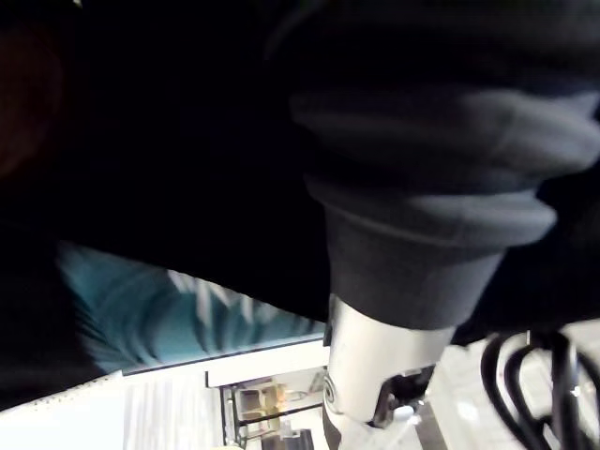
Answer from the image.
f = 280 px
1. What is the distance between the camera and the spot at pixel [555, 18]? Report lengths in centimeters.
9.4 centimeters.
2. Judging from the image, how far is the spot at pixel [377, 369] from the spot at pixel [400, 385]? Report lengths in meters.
Estimated: 0.016 meters.
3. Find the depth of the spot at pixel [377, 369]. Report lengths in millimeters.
Somewhere near 179 millimeters.
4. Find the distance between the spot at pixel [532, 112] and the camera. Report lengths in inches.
About 4.2 inches.
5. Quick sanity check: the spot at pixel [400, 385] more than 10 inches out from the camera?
Nope
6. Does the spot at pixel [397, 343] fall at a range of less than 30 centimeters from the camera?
Yep
